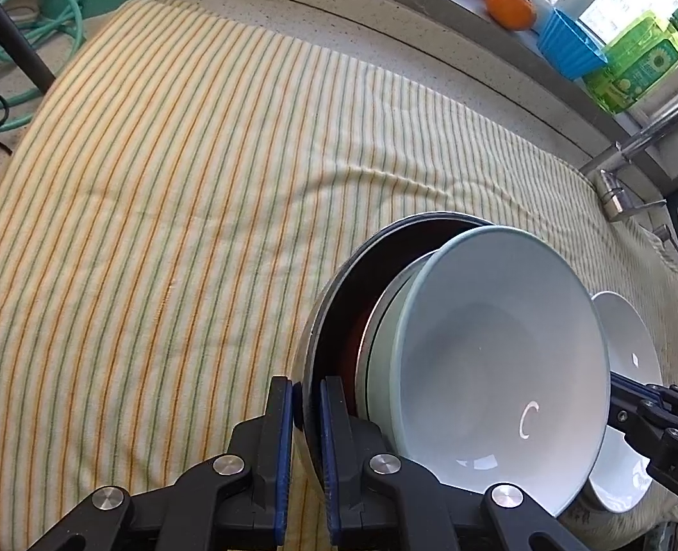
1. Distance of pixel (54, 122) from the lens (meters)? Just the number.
0.192
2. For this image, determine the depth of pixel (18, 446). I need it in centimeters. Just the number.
13.1
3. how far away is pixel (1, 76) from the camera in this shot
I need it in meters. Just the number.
0.217
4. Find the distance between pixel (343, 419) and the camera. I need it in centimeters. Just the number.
9.5
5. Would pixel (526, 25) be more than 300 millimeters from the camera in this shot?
yes
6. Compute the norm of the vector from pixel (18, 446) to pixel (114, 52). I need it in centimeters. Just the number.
27.6
